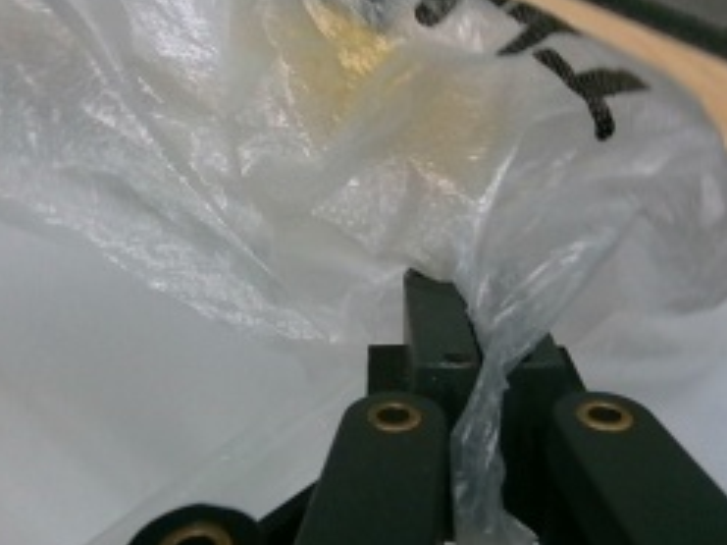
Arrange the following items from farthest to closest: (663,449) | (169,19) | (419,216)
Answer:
1. (169,19)
2. (419,216)
3. (663,449)

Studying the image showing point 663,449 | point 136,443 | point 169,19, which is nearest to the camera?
point 663,449

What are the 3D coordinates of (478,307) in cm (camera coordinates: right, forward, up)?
(1.7, 9.1, -0.5)

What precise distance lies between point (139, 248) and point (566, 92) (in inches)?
3.63

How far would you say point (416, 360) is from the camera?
0.263ft

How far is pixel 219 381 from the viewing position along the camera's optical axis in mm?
292

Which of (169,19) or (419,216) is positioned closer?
(419,216)

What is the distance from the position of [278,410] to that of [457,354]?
21.4cm

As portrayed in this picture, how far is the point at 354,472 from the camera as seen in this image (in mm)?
61

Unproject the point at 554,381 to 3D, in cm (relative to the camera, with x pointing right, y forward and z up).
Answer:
(2.3, 7.7, -1.3)

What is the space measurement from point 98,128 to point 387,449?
0.113 meters

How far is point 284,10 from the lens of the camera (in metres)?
0.139

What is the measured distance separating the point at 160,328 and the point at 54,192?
6.52 inches

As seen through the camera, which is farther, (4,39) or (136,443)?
(136,443)

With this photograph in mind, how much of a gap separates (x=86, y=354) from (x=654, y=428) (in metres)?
0.285

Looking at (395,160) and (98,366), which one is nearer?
(395,160)

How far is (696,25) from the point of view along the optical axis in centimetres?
125.8

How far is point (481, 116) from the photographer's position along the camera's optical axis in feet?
0.374

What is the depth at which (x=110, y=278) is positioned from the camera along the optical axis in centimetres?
32.0

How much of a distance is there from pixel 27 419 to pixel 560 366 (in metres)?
0.277

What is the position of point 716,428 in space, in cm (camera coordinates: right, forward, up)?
(15.1, 26.7, -6.7)

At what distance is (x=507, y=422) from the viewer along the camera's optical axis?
0.078 meters

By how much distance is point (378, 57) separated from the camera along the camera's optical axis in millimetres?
128
